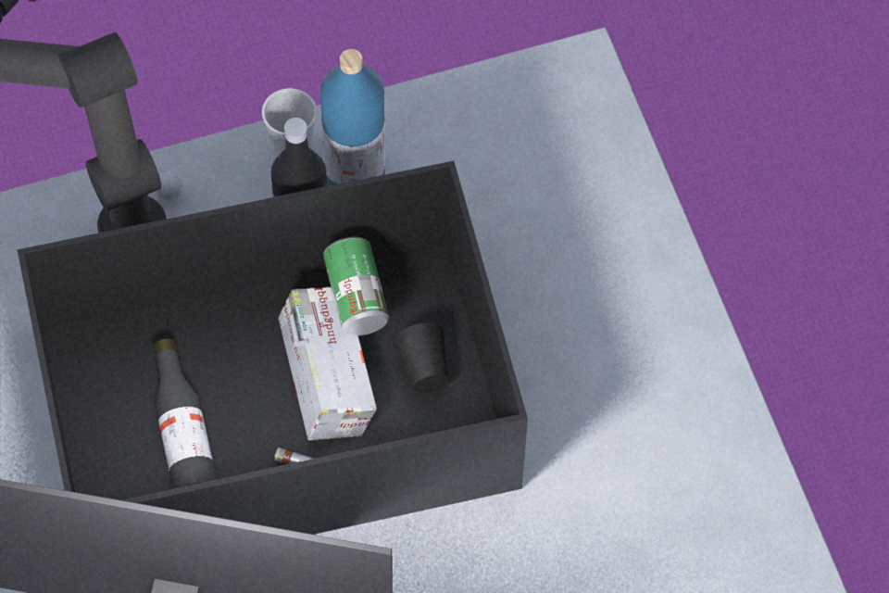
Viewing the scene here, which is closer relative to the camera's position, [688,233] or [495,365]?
[495,365]

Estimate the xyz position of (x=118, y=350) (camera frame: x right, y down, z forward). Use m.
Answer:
(-0.455, 0.076, 3.920)

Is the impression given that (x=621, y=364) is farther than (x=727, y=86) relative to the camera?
No

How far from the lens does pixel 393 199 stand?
3.855 m

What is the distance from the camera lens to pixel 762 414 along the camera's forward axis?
388.7cm

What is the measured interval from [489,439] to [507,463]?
91mm

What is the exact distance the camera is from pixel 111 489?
12.528 feet

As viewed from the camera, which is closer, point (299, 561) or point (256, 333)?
point (299, 561)

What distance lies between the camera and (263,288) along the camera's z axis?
396.9cm

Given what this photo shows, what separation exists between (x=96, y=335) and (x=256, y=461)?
0.985 feet

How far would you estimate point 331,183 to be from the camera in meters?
4.022

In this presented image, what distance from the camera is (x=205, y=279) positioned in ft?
12.866

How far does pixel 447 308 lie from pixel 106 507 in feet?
2.657

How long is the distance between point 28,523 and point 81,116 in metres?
1.843

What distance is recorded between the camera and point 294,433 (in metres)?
3.862

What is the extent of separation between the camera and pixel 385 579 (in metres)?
3.326

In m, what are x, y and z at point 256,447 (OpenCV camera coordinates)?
(-0.258, 0.207, 3.851)
